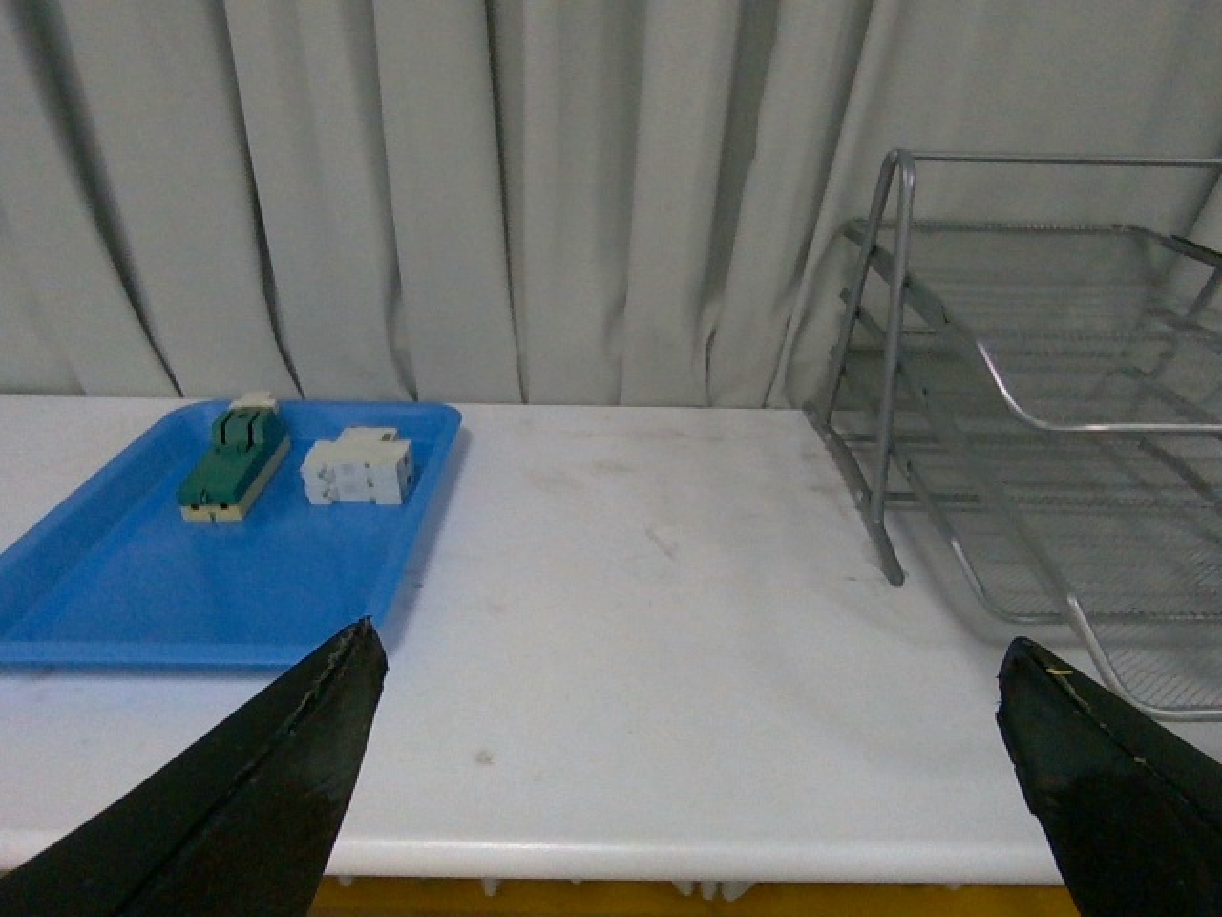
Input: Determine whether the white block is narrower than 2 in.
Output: no
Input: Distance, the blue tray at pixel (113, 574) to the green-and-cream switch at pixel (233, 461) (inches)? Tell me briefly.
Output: I get 4.8 in.
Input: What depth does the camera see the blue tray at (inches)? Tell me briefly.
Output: 20.4 in or so.
